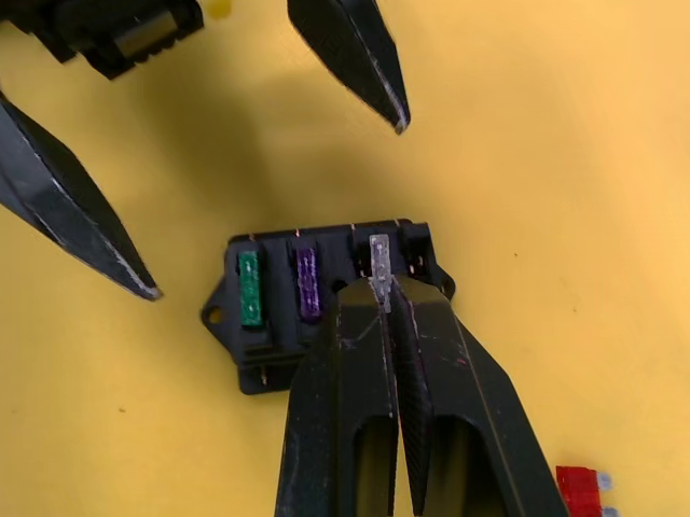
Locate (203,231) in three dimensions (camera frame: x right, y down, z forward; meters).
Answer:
(-0.047, -0.008, 0.138)

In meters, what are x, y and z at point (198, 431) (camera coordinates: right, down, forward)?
(-0.042, 0.050, 0.119)

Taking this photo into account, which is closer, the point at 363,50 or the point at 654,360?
the point at 363,50

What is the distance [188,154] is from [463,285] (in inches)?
4.11

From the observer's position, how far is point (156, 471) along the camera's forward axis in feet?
0.38

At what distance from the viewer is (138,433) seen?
11.7cm

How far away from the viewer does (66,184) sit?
0.291 feet

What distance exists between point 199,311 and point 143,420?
3.4 cm

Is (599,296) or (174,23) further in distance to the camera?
(599,296)

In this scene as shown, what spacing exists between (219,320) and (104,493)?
5.4 centimetres

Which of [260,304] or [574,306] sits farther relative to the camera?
[574,306]

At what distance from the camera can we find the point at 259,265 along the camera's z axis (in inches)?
4.83

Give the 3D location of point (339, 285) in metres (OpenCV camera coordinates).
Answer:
(-0.002, 0.009, 0.130)

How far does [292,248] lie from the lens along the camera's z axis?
0.13 meters

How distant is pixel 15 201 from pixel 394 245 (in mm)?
96

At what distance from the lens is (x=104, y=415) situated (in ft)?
0.39

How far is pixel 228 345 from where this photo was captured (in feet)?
0.41

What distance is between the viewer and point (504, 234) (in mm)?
152

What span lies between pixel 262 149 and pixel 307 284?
2.23 inches

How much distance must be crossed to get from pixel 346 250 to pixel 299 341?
3.2 cm

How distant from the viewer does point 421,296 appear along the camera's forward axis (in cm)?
8.3
